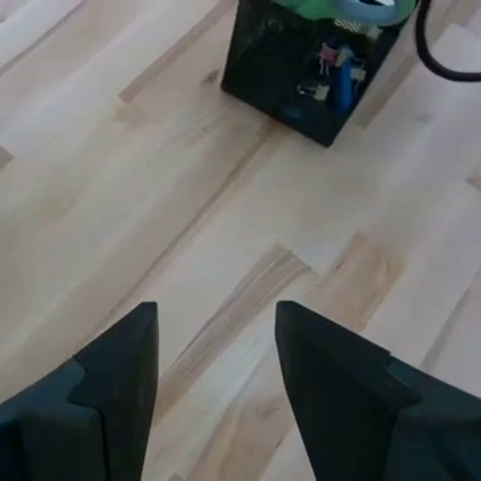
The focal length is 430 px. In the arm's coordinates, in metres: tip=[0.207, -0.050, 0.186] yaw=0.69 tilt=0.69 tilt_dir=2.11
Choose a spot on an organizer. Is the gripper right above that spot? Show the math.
Organizer: pixel (309, 66)
Going straight down, the gripper lands at: (162, 366)
Offset right in the picture: about 0.122 m
Offset up in the picture: about 0.243 m
Picture right, in the arm's axes = (cos(yaw), sin(yaw)) = (cos(0.69), sin(0.69)) = (0.771, 0.637)
Picture up, in the arm's axes = (-sin(yaw), cos(yaw)) = (-0.637, 0.771)
Move = offset right * picture right + offset up * picture up = 0.122 * (0.771, 0.637) + 0.243 * (-0.637, 0.771) = (-0.061, 0.265) m
Target = tip + move = (0.207, -0.050) + (-0.061, 0.265) = (0.146, 0.215) m
Length of the move = sqrt((-0.061)^2 + 0.265^2) = 0.272 m
Lined up (within 0.02 m)? 0.272 >= 0.02, so no
